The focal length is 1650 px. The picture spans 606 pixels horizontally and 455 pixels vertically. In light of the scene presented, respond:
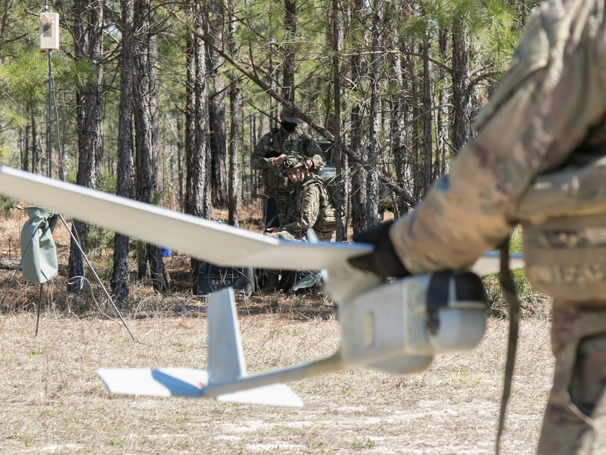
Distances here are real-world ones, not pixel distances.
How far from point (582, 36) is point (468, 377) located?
882cm

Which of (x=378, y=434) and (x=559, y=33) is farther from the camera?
(x=378, y=434)

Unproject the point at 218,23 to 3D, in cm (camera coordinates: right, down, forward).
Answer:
(-101, -242, 1964)

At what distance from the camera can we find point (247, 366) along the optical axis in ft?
41.0

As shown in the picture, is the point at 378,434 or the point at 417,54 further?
the point at 417,54

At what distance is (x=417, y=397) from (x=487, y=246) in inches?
291

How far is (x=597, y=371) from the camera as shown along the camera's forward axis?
10.2ft

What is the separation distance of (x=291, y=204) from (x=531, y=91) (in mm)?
18920

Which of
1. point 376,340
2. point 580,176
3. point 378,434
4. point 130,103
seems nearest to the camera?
point 580,176

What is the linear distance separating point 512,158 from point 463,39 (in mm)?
12654

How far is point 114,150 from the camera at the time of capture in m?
63.8

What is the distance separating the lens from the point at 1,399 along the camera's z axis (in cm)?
1056

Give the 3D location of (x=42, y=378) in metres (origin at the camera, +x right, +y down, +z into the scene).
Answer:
(-1.83, 1.06, 11.57)

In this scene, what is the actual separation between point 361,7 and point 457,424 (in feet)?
32.4

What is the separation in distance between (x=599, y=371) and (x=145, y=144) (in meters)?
18.4

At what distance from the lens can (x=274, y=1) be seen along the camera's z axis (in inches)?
734

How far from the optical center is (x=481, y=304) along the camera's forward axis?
3473 mm

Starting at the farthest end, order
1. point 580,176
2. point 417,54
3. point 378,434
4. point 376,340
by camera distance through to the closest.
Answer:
point 417,54
point 378,434
point 376,340
point 580,176

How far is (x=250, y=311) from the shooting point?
1851cm

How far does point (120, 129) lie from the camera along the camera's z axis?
19.2 m

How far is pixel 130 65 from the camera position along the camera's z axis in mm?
18955

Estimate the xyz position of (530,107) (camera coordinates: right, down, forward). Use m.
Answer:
(0.42, -0.22, 3.06)

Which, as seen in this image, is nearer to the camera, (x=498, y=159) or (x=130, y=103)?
(x=498, y=159)
